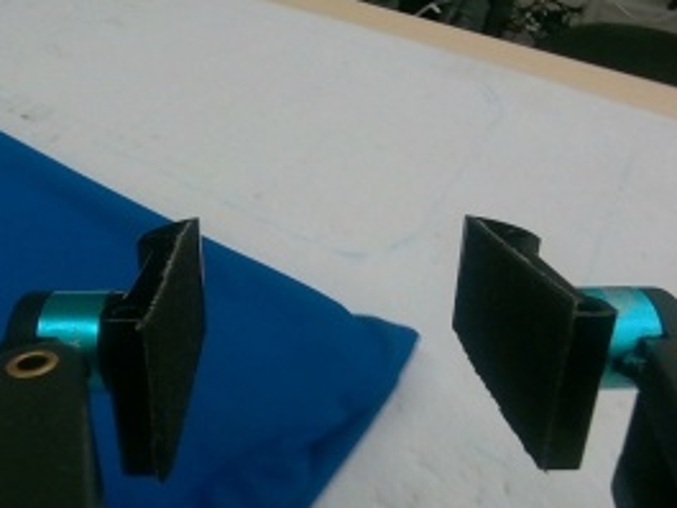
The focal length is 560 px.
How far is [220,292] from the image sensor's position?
0.714 ft

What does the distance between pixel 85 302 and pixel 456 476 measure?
141mm

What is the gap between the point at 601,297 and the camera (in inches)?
3.46

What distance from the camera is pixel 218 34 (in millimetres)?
386

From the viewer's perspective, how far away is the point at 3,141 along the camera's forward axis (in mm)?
280

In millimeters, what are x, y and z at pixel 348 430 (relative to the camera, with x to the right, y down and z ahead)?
(3, 59, 187)

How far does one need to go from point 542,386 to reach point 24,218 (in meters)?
0.236

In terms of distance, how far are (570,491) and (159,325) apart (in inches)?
6.14

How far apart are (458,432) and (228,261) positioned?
11.1 centimetres

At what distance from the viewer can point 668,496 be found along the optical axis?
0.233ft

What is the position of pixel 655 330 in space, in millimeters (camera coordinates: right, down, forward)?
(45, 11, 84)

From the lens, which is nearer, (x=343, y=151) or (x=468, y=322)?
(x=468, y=322)

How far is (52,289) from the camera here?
214mm

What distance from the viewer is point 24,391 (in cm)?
6.1

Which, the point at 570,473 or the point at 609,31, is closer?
the point at 570,473

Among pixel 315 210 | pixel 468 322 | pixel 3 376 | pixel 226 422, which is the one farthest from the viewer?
pixel 315 210

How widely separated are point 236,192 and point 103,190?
0.211ft

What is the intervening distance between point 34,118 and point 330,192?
7.11 inches

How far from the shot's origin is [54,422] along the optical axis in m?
0.057

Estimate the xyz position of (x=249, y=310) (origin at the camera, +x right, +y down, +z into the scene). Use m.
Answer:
(-0.035, 0.022, 0.212)

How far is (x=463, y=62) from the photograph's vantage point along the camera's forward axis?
1.225 ft

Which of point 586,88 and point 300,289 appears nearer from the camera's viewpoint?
point 300,289

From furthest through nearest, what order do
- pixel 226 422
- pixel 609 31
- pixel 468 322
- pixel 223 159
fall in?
pixel 609 31 → pixel 223 159 → pixel 226 422 → pixel 468 322
